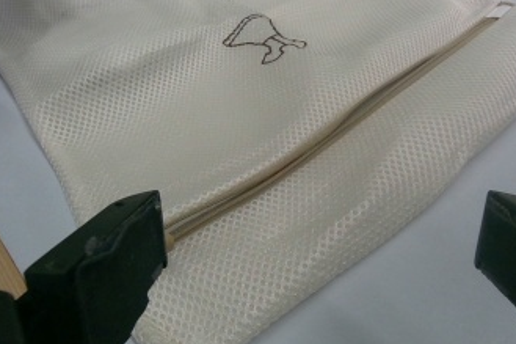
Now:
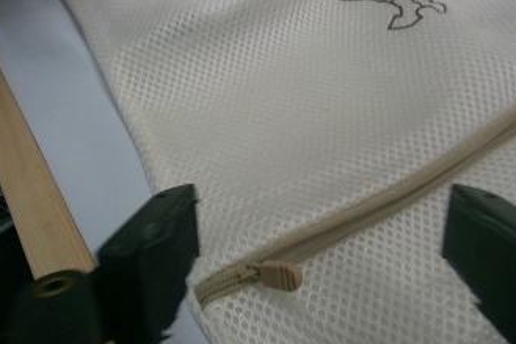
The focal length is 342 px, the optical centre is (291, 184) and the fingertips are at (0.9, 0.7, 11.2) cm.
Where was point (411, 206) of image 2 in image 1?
[272, 188]
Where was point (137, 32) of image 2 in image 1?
[55, 86]
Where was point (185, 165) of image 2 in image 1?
[96, 182]
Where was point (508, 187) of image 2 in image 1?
[342, 164]
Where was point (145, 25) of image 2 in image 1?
[62, 80]
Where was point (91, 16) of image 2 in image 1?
[17, 78]
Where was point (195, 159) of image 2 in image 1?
[104, 177]
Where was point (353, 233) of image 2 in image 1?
[225, 212]
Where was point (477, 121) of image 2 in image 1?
[323, 122]
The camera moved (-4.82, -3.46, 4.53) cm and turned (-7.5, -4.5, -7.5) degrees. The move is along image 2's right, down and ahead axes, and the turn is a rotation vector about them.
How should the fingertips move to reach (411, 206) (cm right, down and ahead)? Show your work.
In image 1: (272, 188)
Lens distortion: small
Without the rotation = (272, 188) rotated by (7.5, 4.5, 7.5) degrees = (301, 142)
Disparity in x = 301 - 411 = -110 px
Pixels from centre = 301 - 291 = 10 px
Depth = (focal length · move right - pixels from centre · move ahead) / disparity = (342 · (-4.82) - 10 · 4.53) / (-110) = (-1648.44 - 45.3) / (-110) = -1693.74 / (-110) = 15.4 cm
Right of the camera = (x - centre x) · depth / focal length = (411 - 291) · 15.4 / 342 = 5.4 cm
Down from the camera = (y - centre y) · depth / focal length = (206 - 184) · 15.4 / 342 = 1.0 cm
Offset = (right, down, depth) - fingertips = (5.4, 1.0, 15.4) - (0.9, 0.7, 11.2) = (4.5, 0.3, 4.2) cm
Between the fingers? no
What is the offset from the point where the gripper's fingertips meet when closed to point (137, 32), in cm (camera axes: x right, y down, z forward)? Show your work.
In image 1: (55, 86)
Lens distortion: small
Without the rotation = (55, 86) rotated by (7.5, 4.5, 7.5) degrees = (99, 13)
Disparity in x = 99 - 137 = -38 px
Pixels from centre = 99 - 291 = -192 px
Depth = (focal length · move right - pixels from centre · move ahead) / disparity = (342 · (-4.82) - (-192) · 4.53) / (-38) = (-1648.44 - (-869.76)) / (-38) = -778.68 / (-38) = 20.5 cm
Right of the camera = (x - centre x) · depth / focal length = (137 - 291) · 20.5 / 342 = -9.2 cm
Down from the camera = (y - centre y) · depth / focal length = (32 - 184) · 20.5 / 342 = -9.1 cm
Offset = (right, down, depth) - fingertips = (-9.2, -9.1, 20.5) - (0.9, 0.7, 11.2) = (-10.1, -9.8, 9.3) cm
Between the fingers? no
